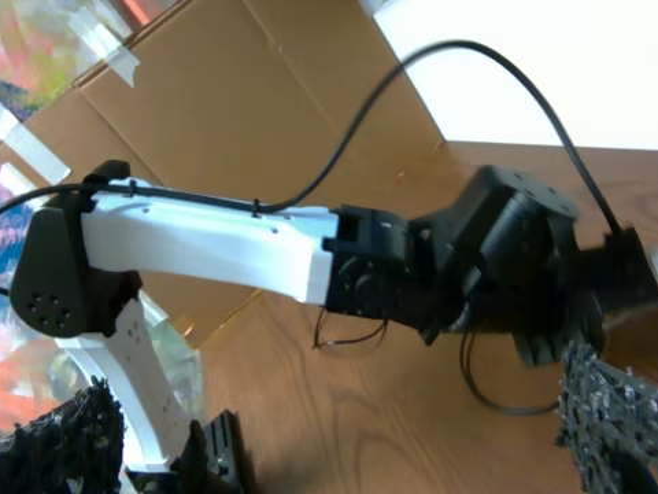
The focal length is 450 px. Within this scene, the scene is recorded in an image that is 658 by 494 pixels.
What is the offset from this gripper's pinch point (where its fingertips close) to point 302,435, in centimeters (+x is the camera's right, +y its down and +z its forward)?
(-3.5, 22.5, 51.7)

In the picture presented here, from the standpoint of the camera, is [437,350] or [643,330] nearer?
[643,330]

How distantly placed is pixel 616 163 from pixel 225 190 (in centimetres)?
74.3

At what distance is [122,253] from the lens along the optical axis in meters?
0.32

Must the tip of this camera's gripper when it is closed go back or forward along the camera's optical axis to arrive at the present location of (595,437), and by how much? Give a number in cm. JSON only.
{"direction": "back", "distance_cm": 1.9}

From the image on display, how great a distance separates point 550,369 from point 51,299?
46.7 cm

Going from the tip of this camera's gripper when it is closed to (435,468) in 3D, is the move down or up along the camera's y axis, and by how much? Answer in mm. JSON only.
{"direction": "down", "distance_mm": 193}

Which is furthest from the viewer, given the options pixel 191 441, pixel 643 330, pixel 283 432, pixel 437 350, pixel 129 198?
pixel 283 432

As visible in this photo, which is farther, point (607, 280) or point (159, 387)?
point (159, 387)

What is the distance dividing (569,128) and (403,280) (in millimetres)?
596

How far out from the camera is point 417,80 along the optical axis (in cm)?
104.0

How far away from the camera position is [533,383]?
46.5cm

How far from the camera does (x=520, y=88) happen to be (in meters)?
0.77

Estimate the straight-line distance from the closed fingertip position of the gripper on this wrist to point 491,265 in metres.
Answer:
0.23

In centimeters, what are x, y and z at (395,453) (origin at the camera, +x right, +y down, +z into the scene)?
(7.5, 23.2, 50.0)

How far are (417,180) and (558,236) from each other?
76.5 centimetres

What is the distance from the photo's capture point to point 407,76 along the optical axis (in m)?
1.05

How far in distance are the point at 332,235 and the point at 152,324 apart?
860mm

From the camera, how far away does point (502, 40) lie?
73.2 centimetres

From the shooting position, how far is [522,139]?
861 millimetres

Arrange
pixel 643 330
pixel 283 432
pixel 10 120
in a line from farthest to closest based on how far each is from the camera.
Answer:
pixel 10 120
pixel 283 432
pixel 643 330

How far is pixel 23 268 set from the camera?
312mm

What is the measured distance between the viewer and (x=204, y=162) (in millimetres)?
974

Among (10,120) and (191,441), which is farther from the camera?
(10,120)

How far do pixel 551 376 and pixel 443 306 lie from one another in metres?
0.22

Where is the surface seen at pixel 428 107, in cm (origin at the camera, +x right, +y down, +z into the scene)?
(24.3, -34.0, 108.7)

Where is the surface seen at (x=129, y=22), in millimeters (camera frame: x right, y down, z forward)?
(-394, -443, 866)
